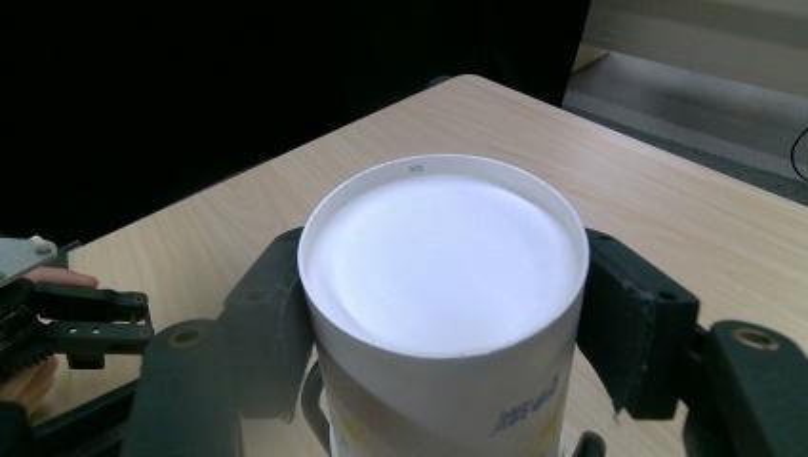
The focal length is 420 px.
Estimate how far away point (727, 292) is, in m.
0.285
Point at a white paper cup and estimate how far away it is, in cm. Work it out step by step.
Position in the image: (444, 250)
Edges: (309, 305), (580, 305)
Apparent size = 580 - 309 = 271 px
Real size ≈ 4.7 cm
Depth = focal length * real size / apparent size = 420 * 4.7 / 271 = 7.3 cm
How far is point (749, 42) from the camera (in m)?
1.234
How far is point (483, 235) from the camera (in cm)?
8.3
